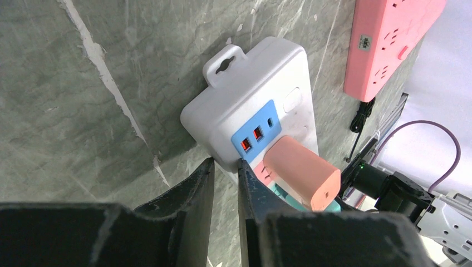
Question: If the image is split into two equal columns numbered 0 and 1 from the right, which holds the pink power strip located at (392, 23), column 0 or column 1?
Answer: Column 0.

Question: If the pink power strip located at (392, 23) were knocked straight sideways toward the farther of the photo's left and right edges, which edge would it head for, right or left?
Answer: Left.

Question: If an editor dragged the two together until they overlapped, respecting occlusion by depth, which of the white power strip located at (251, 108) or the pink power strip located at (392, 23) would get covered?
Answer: The pink power strip.

